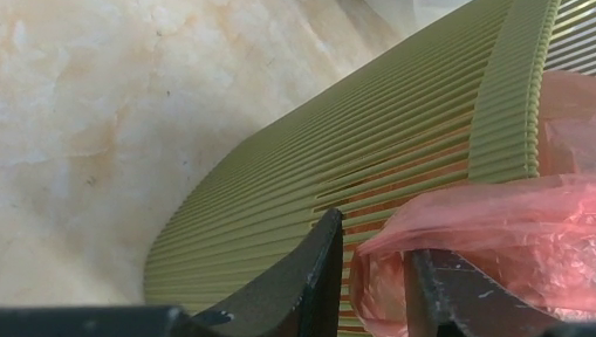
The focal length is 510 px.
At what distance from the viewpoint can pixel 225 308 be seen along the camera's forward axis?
0.083 meters

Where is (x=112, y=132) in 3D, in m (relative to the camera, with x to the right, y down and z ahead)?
(-0.125, -0.025, 0.370)

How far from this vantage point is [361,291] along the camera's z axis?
140mm

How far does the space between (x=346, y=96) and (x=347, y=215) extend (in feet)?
0.244

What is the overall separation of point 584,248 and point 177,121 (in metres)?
0.329

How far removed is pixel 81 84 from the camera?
1.194ft

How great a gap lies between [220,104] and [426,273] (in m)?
0.346

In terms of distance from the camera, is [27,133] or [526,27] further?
[27,133]

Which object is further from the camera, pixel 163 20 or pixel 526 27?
pixel 163 20

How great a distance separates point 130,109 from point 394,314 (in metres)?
0.295

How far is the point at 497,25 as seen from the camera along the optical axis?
16.4 centimetres

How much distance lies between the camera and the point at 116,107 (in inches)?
14.73

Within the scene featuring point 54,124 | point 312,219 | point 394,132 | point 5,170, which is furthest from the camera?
point 54,124

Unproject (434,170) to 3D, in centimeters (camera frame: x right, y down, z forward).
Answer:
(4.2, 0.1, 15.1)

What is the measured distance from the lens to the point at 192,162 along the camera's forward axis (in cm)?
40.0

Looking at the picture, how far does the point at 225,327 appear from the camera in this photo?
0.068 m

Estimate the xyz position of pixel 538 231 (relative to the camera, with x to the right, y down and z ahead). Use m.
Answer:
(0.057, 0.015, 0.114)

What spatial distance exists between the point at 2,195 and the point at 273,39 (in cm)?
25.0

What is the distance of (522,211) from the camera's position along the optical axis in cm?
11.3

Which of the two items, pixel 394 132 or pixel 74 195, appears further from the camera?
pixel 74 195

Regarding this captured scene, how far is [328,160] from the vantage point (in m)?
0.206

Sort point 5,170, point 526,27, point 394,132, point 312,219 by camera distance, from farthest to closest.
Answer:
point 5,170, point 312,219, point 394,132, point 526,27

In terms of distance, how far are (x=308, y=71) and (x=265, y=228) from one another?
0.286 meters
